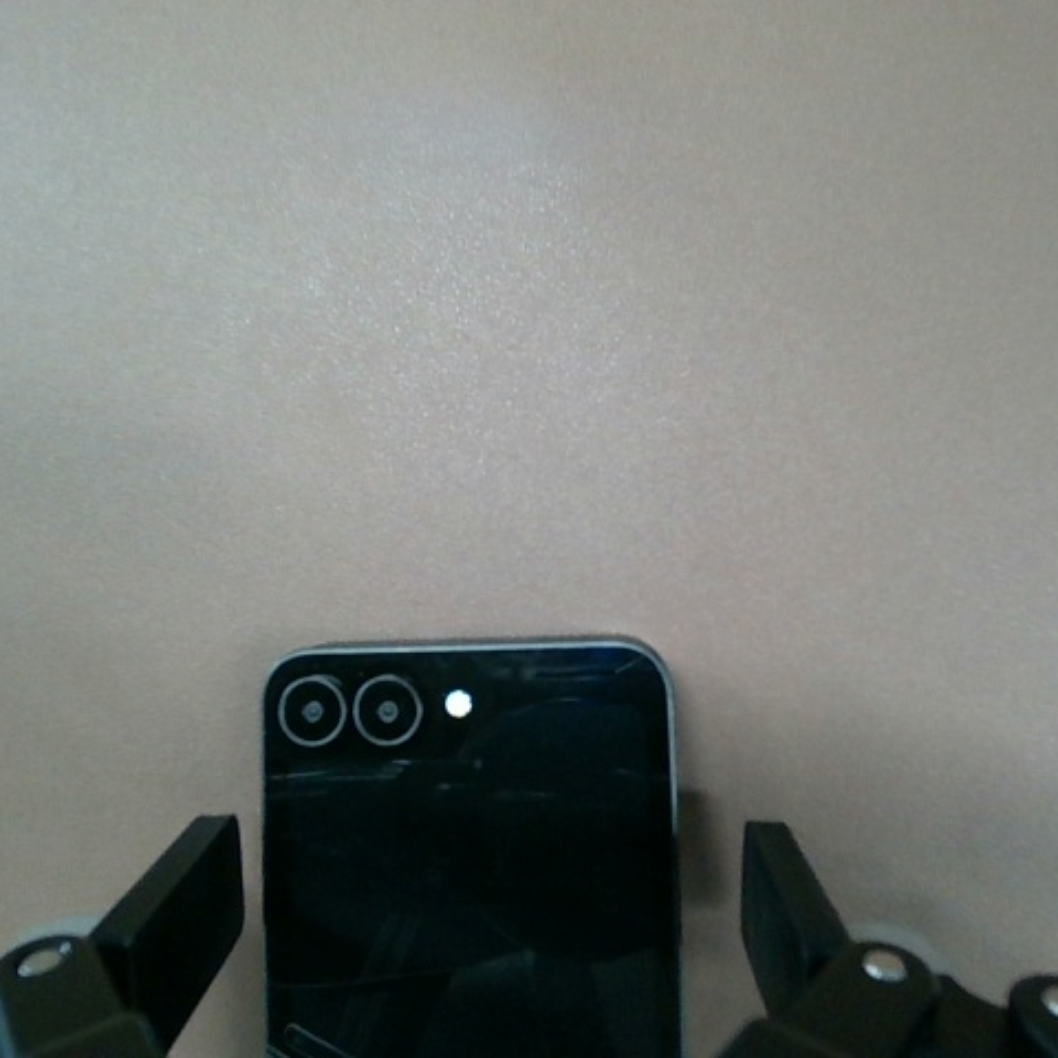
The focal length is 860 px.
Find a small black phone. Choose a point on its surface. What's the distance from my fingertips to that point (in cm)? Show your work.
Where the fingertips would meet: at (500, 843), depth ~ 16.4 cm
Small black phone: at (470, 814), depth ~ 14.8 cm
Forward = object depth - fingertip depth = 14.8 - 16.4 = -1.6 cm
Right of the fingertips ~ -0.4 cm
Down from the fingertips ~ -1.1 cm
Total distance = sqrt(forward**2 + right**2 + down**2) = sqrt((-1.6)**2 + (-0.4)**2 + (-1.1)**2) = 2.0 cm
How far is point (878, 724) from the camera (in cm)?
15.6
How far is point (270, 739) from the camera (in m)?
0.148
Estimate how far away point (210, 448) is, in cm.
16.6
